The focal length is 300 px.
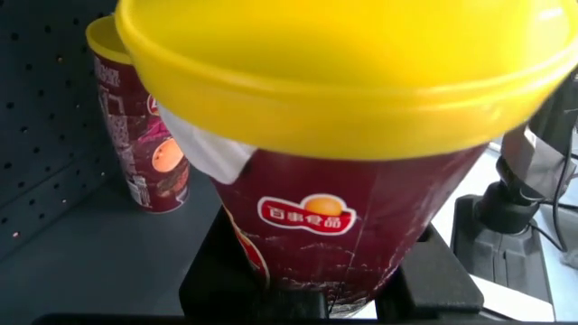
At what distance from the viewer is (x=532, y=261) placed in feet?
1.47

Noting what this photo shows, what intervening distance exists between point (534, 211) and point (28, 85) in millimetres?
623

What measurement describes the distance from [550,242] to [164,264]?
57.4cm

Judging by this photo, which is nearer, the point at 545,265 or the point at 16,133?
the point at 16,133

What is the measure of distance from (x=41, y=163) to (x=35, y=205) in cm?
4.1

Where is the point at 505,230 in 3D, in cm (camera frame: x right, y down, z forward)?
(33.5, 9.7, 46.6)

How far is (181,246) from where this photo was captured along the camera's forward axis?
31.8 cm

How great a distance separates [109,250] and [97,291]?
0.04 meters

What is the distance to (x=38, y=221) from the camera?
0.29 meters

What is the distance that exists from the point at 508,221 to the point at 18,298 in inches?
23.46

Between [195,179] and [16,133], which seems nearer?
[16,133]

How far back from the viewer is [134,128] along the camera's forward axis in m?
0.26

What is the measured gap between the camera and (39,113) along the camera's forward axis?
256mm

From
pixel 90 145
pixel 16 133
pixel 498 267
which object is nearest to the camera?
pixel 16 133

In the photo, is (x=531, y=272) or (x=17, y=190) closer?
(x=17, y=190)

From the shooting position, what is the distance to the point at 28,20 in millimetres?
222

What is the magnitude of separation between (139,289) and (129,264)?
0.097 feet

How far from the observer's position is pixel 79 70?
0.908ft

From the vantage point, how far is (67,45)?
25.7 centimetres

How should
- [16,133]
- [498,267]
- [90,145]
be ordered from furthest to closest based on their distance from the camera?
[498,267] > [90,145] > [16,133]

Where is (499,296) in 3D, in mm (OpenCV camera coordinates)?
(279, 171, 400)

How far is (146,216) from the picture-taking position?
13.14 inches

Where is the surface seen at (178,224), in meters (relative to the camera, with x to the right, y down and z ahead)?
(-0.126, 0.063, 0.336)
